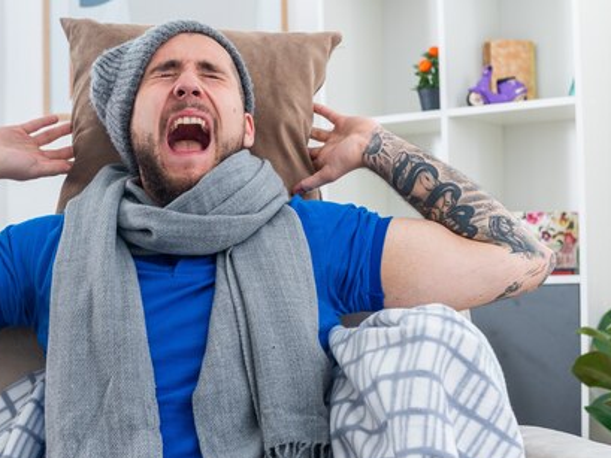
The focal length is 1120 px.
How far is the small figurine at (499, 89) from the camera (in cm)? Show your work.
Edges: (466, 95), (527, 90)
Physical size ≈ 17.7 cm
Apparent size = √((527 − 466)² + (95 − 90)²) = 61 px
Distance = focal length × physical size ÷ apparent size = 1120 × 17.7 ÷ 61 = 325.0 cm
